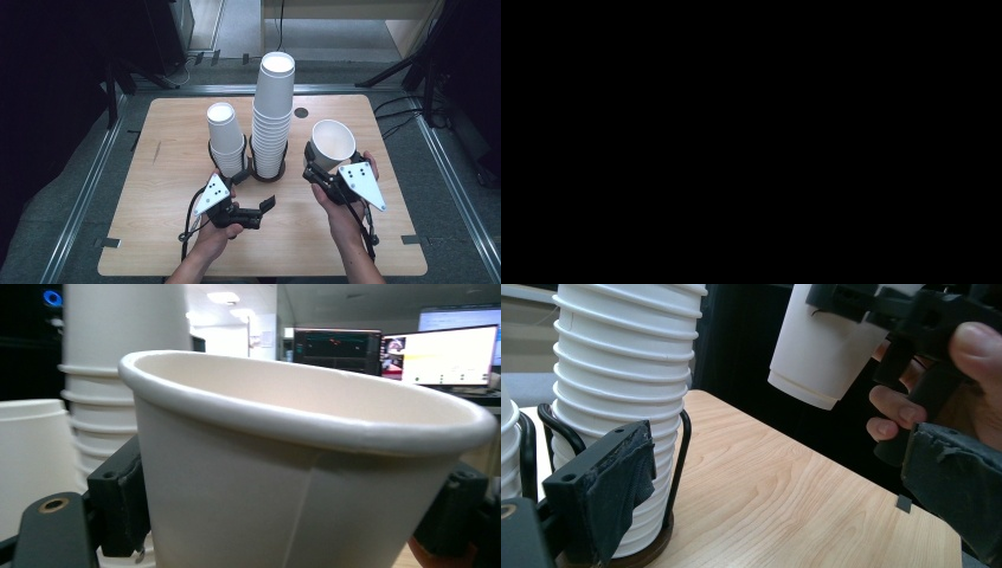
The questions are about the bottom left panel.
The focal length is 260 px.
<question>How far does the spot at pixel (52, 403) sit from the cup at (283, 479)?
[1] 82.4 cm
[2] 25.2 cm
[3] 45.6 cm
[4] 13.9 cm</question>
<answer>[2] 25.2 cm</answer>
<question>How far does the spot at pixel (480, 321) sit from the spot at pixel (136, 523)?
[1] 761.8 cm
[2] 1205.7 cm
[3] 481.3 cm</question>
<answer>[3] 481.3 cm</answer>
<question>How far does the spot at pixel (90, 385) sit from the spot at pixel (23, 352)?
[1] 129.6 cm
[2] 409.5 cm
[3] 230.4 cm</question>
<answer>[1] 129.6 cm</answer>
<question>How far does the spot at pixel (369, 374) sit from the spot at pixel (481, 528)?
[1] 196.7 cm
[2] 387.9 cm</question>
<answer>[1] 196.7 cm</answer>
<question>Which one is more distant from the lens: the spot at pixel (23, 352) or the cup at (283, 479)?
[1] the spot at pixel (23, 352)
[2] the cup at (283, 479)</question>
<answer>[1] the spot at pixel (23, 352)</answer>
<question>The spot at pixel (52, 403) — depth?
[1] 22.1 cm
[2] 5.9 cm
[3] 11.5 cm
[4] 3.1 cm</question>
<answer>[1] 22.1 cm</answer>
